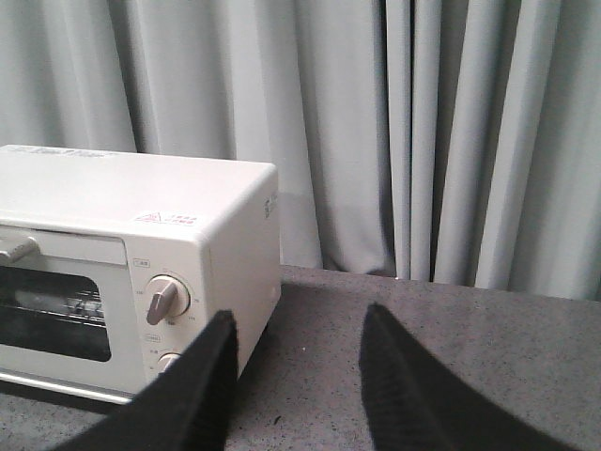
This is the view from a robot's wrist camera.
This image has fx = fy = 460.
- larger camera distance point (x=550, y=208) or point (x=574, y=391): Point (x=550, y=208).
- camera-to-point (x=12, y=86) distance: 727 mm.
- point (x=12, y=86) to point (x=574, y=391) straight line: 862 mm.
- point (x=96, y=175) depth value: 473 mm.
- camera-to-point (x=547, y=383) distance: 478 mm.
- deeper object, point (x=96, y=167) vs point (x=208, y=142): Point (x=208, y=142).
